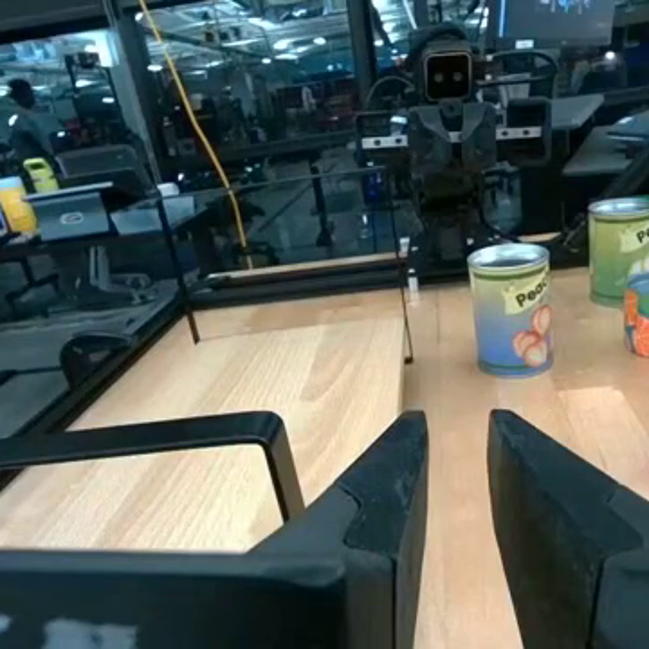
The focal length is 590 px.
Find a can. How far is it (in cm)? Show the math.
Pixel: (509, 267)
Edge pixels: (507, 244), (513, 375)
Apparent span = sqrt((513 - 507)^2 + (375 - 244)^2) = 131 px
True span: about 11.3 cm
Depth = focal length * true span / apparent span = 590 * 11.3 / 131 = 50.9 cm
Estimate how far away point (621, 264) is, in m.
0.584
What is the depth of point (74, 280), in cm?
341.6
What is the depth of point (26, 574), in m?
0.035
